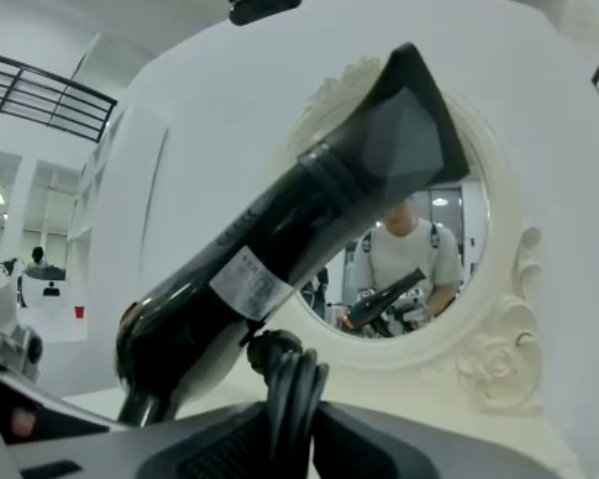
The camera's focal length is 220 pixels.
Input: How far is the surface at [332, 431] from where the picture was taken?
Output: 69 millimetres
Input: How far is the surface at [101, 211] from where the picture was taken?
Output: 795 millimetres
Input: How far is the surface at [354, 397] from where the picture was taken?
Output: 330 millimetres
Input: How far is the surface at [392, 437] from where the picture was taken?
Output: 49 millimetres
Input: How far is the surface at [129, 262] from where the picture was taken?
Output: 873 millimetres
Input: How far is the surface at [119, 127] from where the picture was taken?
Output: 873 millimetres
